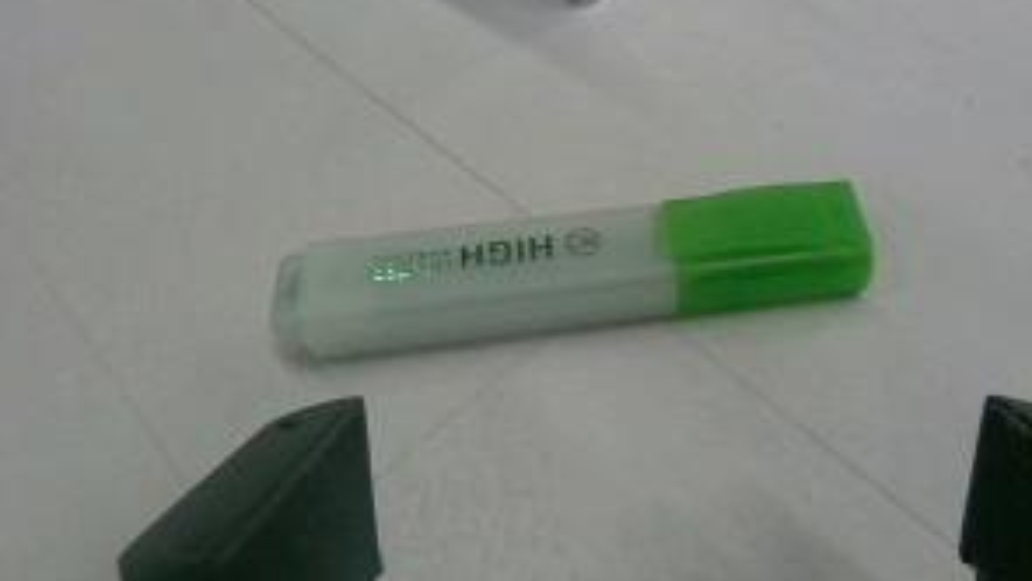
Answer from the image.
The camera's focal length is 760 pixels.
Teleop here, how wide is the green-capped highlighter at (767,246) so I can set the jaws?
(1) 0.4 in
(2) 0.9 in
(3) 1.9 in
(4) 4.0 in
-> (2)
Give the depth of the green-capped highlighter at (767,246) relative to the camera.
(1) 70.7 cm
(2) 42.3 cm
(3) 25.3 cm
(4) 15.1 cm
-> (4)
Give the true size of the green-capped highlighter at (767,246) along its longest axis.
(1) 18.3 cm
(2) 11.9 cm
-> (2)
